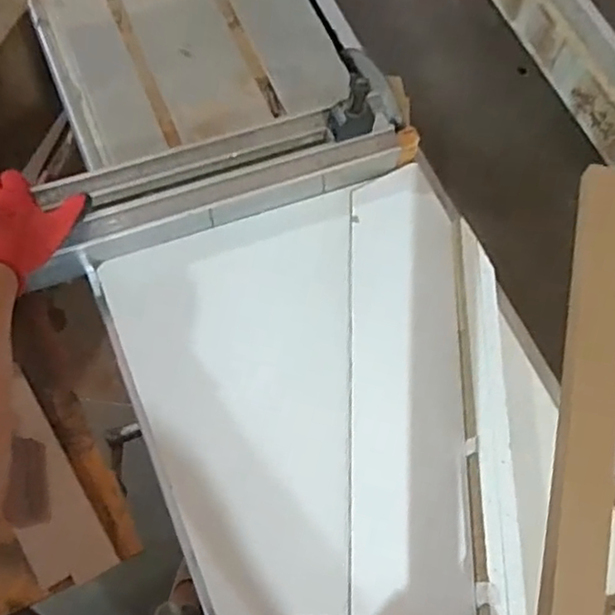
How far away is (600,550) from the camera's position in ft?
1.511

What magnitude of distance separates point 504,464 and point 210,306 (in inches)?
14.18

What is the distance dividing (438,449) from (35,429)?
437mm

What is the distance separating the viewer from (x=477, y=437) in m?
0.633

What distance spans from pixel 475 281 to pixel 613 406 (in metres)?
0.249

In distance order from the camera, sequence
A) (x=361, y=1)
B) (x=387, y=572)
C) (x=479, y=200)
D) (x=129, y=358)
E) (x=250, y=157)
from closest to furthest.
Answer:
(x=387, y=572) → (x=129, y=358) → (x=250, y=157) → (x=479, y=200) → (x=361, y=1)

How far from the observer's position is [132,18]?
86.0cm

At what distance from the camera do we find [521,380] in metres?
0.700

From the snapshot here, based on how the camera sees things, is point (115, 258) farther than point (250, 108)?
No

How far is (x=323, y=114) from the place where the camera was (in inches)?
29.75

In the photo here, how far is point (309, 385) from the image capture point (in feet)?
2.207

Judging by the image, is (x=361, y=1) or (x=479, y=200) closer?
(x=479, y=200)

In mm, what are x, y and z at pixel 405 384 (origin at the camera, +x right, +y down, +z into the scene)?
(107, 89, 672)

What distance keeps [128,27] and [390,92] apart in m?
0.366

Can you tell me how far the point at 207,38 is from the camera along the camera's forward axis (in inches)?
34.28

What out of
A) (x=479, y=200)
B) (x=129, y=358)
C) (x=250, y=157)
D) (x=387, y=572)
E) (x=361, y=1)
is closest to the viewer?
(x=387, y=572)

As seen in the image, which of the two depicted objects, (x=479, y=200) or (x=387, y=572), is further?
(x=479, y=200)

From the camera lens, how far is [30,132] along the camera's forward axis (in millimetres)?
1591

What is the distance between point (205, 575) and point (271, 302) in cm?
31.1

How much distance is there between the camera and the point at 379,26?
0.942 meters

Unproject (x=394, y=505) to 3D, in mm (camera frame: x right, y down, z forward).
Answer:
(90, 207, 614)

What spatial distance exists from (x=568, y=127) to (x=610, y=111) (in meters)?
0.055

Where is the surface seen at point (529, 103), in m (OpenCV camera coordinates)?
(0.307, -0.280, 0.912)
